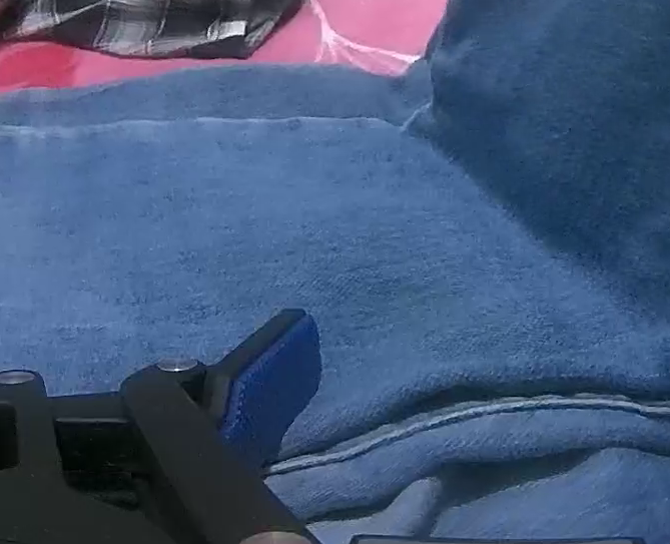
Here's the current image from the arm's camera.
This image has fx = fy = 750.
Looking at this photo, what's the depth of the point at (179, 173)? Approx. 21.5 cm.
Looking at this photo, what's the depth of the point at (624, 393)? Approx. 13.8 cm.
Looking at this photo, what's the depth of the point at (20, 77)? Approx. 33.5 cm.
Looking at this photo, what's the depth of the point at (354, 420)? Approx. 14.2 cm.
Looking at this photo, what's the depth of the point at (51, 335)? Approx. 16.9 cm.
Looking at this photo, what's the depth of the point at (306, 81)? Approx. 25.7 cm.
What depth would a depth sensor at the camera report for the point at (551, 254)? Approx. 17.8 cm.
Estimate the distance that separates the point at (624, 393) and the point at (20, 77). Approx. 31.0 cm.
